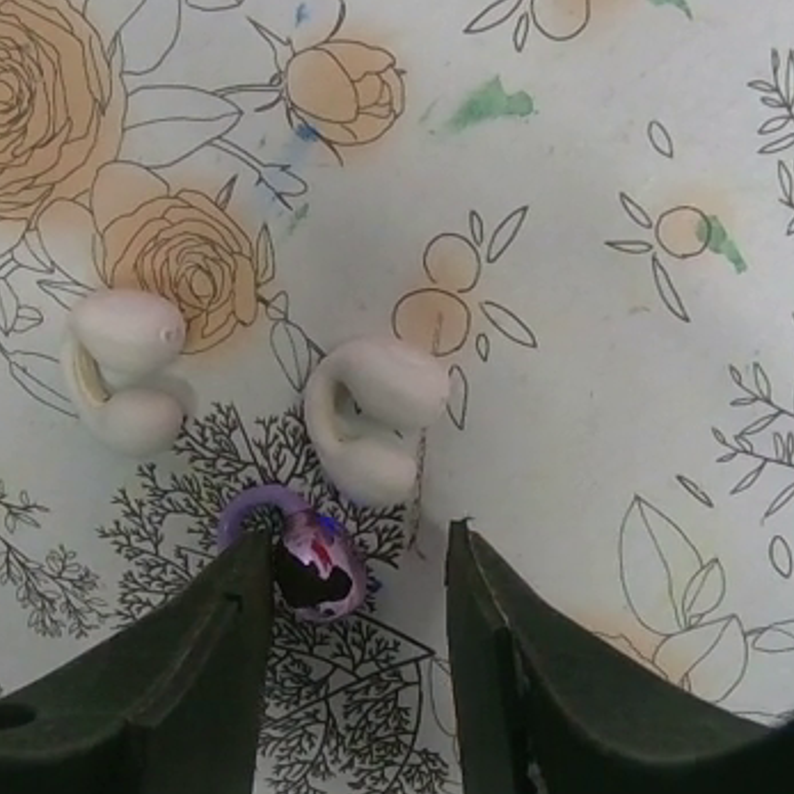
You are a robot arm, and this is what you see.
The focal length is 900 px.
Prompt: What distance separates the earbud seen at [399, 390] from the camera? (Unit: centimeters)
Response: 14.2 centimetres

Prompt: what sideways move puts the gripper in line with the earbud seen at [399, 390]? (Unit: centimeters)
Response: right by 0.6 centimetres

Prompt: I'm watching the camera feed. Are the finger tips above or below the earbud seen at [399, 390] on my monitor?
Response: below

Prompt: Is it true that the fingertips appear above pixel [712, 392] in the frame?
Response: no

